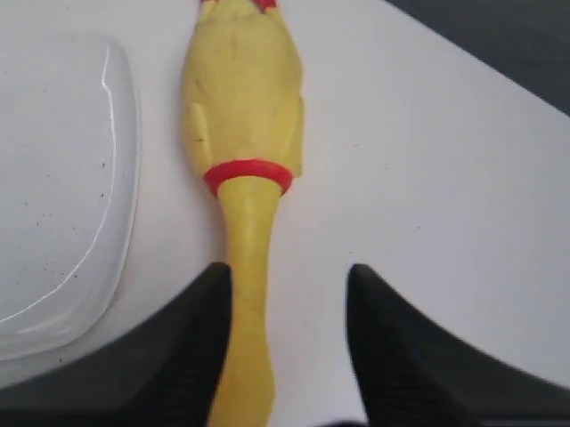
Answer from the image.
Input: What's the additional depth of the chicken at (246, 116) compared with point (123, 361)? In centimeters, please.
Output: Estimated 18.9cm.
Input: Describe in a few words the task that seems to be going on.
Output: Picking up a rubber chicken
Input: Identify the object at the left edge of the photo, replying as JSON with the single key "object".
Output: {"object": "clear plastic container or tray"}
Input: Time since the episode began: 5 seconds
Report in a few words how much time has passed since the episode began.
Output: 5 seconds
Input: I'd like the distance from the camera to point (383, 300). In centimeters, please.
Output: Looks like 9.5cm.
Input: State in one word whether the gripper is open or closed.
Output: Open
